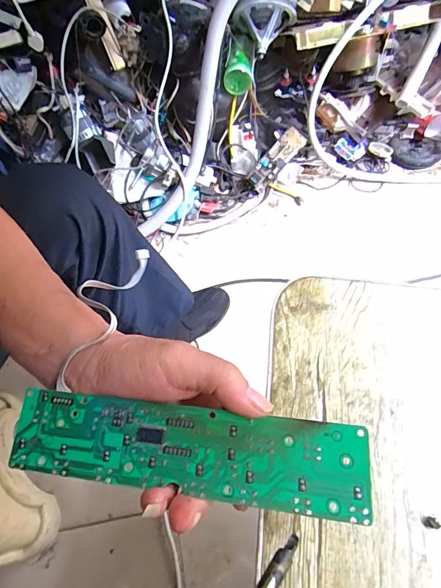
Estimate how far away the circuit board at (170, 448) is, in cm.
21.5
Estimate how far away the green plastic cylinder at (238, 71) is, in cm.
90.4
